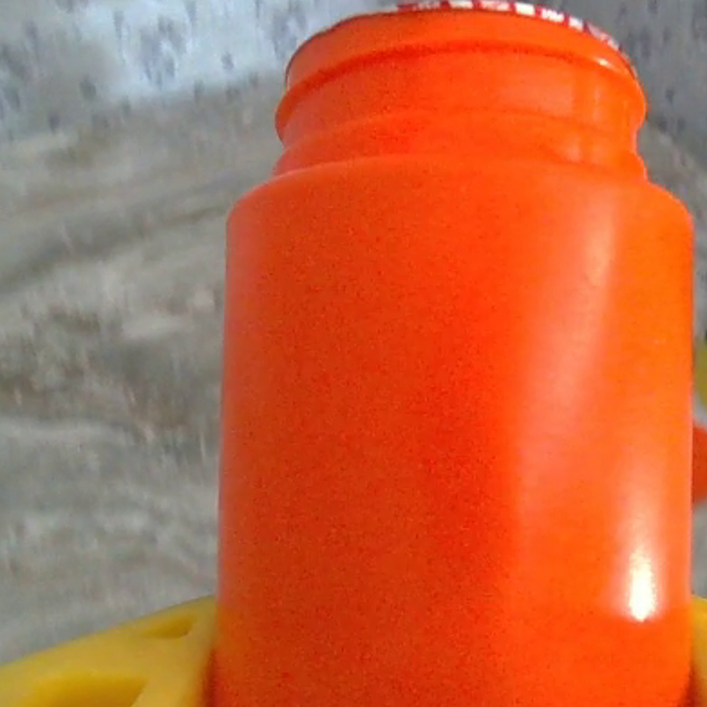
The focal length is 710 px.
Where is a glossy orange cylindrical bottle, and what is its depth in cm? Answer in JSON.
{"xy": [456, 404], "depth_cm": 5.9}
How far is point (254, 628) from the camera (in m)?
0.064
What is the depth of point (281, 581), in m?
0.062
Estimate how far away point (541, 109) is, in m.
0.066
